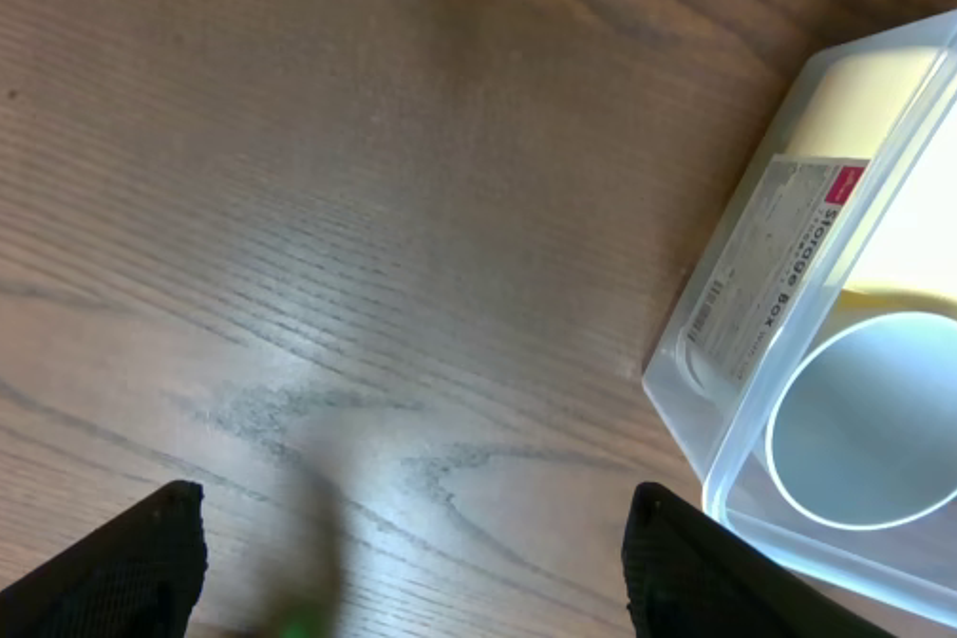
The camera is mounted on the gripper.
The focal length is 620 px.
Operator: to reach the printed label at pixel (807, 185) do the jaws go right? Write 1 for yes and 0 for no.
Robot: 1
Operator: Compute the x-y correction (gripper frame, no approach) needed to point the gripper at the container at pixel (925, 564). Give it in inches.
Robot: 7.8 in to the right, 4.7 in down.
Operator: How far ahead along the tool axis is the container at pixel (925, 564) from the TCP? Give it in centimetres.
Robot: Approx. 9.2 cm.
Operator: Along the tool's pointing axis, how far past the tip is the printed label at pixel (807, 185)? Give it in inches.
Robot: Approx. 5.3 in.
